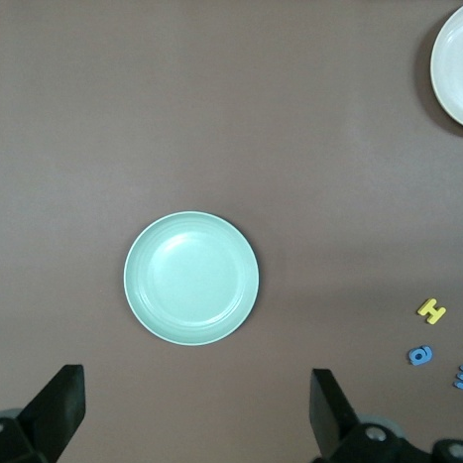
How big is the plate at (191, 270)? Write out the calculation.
Real size ≈ 19.9 cm
Edge pixels: (124, 278), (258, 278)
Size in pixels = 258 - 124 = 134 px
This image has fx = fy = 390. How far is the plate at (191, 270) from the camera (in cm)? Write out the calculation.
Distance = focal length · real size / size in pixels = 390 · 19.9 / 134 = 57.9 cm
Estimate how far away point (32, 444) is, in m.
0.11
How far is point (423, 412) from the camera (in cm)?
60.7
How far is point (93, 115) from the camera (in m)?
0.58
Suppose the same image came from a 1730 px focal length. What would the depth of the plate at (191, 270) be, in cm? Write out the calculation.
Distance = focal length · real size / size in pixels = 1730 · 19.9 / 134 = 256.9 cm
